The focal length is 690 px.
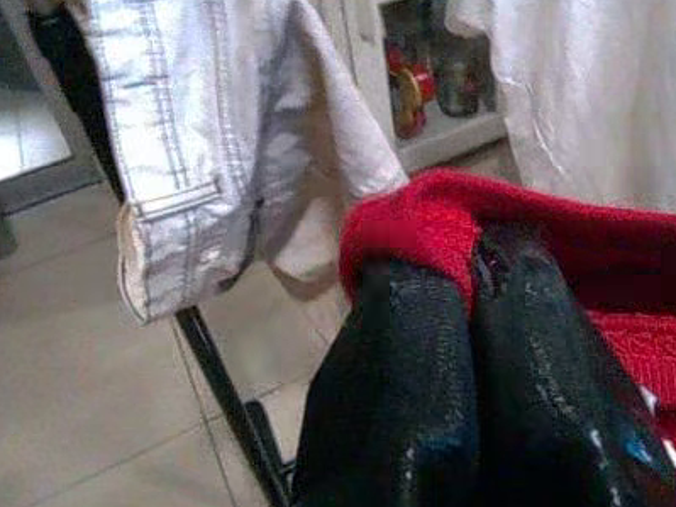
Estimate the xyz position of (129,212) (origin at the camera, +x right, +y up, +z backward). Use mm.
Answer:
(-124, 25, -425)

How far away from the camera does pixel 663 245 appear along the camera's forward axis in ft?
0.302

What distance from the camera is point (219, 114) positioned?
41.2 cm

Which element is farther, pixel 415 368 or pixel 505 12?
pixel 505 12

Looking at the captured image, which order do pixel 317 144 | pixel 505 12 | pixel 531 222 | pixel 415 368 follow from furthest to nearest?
pixel 505 12
pixel 317 144
pixel 531 222
pixel 415 368

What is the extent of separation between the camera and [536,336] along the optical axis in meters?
0.066

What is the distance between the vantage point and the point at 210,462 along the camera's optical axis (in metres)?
1.014

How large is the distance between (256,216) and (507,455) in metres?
0.431

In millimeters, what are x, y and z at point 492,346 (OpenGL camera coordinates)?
(15, -9, -69)

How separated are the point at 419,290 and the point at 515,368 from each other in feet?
0.043

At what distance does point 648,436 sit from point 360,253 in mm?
37

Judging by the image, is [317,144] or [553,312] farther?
[317,144]

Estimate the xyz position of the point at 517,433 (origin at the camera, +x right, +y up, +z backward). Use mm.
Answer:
(16, -16, -61)

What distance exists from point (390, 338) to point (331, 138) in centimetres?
37.8

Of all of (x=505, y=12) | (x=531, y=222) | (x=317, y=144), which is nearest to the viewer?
(x=531, y=222)

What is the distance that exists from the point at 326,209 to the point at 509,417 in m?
0.454

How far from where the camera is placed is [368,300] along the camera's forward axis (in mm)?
74

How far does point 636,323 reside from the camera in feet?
0.321

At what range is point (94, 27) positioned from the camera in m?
0.374

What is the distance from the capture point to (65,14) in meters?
0.435

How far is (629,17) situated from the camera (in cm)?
60.1

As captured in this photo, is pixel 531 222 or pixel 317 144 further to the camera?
pixel 317 144

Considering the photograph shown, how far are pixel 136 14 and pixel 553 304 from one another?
35.8 cm
